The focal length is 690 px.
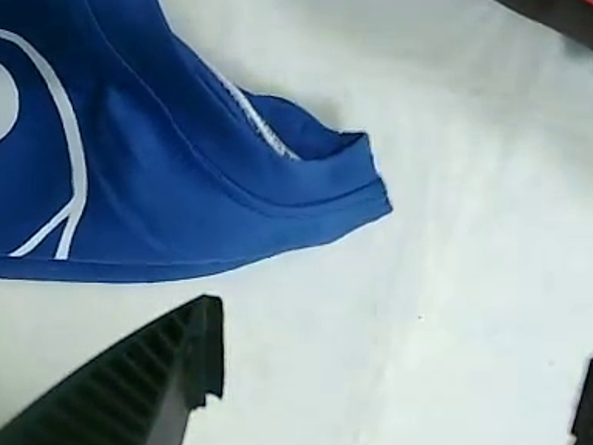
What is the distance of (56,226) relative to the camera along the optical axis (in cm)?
23.3

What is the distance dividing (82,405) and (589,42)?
0.18 m

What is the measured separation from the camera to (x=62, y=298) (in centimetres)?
24.9

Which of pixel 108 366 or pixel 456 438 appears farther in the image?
pixel 456 438

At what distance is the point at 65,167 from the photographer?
0.753ft

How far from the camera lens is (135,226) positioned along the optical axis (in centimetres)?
23.0

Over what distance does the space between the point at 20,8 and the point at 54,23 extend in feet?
0.04

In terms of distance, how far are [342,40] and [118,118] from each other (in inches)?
3.14

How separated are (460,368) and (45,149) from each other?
171mm

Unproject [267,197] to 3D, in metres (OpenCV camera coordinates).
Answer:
(-0.009, -0.008, 0.228)

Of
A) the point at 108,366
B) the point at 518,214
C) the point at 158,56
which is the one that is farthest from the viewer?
the point at 518,214

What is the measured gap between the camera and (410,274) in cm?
25.8

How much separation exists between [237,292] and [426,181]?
0.08m

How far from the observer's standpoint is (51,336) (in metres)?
0.25

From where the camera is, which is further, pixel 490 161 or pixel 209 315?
pixel 490 161

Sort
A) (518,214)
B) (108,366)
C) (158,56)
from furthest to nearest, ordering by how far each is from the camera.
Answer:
(518,214) → (158,56) → (108,366)

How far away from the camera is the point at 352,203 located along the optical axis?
0.785 ft

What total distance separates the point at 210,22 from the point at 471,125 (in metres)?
0.10

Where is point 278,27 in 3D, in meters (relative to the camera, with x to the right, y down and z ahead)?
(-0.006, -0.066, 0.235)

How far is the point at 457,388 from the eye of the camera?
0.885 ft

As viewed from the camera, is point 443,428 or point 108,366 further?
point 443,428

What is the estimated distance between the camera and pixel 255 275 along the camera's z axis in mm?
254

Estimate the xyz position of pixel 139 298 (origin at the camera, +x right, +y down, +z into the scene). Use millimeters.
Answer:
(-57, 28, 252)
